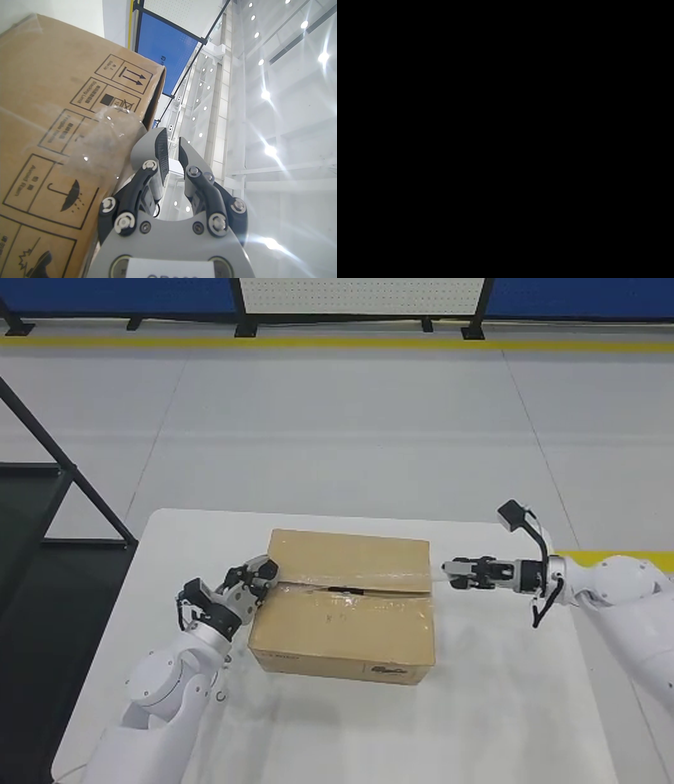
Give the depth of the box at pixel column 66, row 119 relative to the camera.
92mm

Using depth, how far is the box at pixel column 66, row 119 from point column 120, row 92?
51mm

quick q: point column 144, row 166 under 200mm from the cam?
yes

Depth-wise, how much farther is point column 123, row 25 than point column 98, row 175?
1537mm

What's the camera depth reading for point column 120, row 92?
118mm

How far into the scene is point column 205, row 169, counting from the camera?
91mm

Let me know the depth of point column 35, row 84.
92mm

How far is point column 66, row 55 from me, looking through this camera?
112mm

